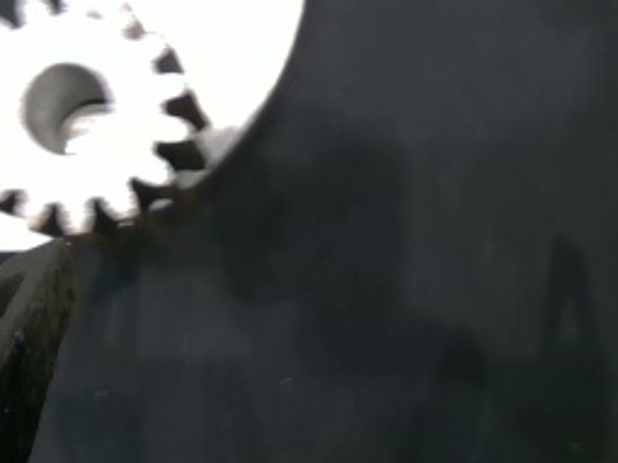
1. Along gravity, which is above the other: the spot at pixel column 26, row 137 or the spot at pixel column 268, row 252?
The spot at pixel column 26, row 137.
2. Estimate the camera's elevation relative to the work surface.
18.6 cm.
